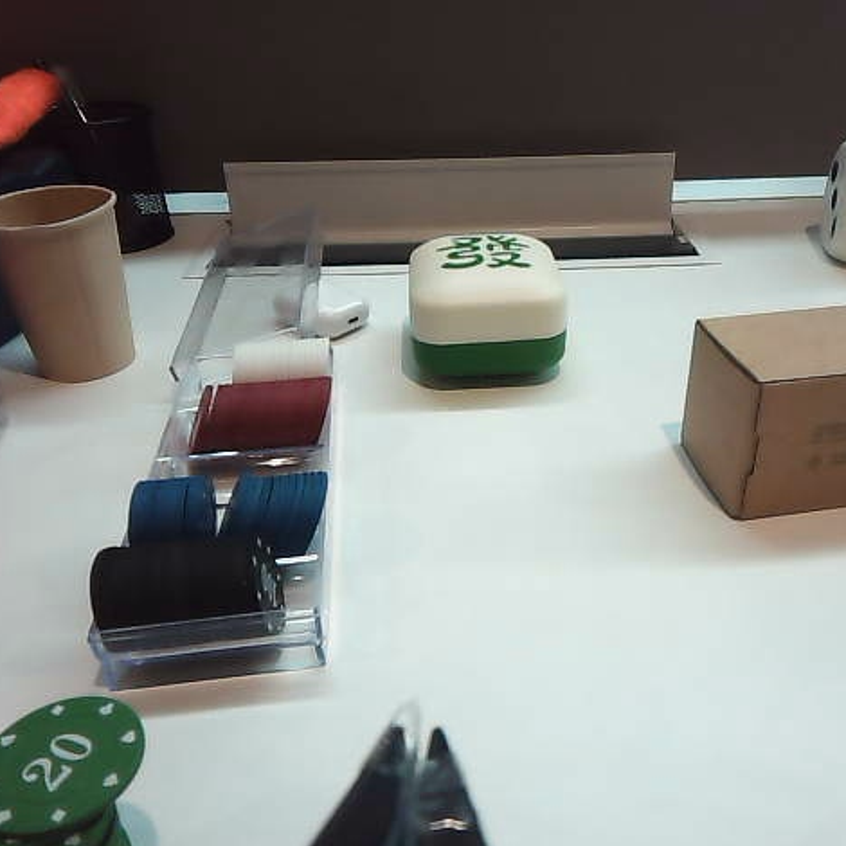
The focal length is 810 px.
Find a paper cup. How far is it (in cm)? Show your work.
Pixel: (51, 234)
Edges: (37, 187), (63, 380)
Size in pixels = √((63 - 37)² + (380 - 187)²) = 195 px
True size ≈ 10.9 cm
Depth = focal length × true size / size in pixels = 810 × 10.9 / 195 = 45.3 cm
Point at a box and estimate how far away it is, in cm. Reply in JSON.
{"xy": [819, 409], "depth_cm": 33.2}
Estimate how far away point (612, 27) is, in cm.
64.6
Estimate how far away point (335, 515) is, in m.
0.363
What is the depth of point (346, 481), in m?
0.384
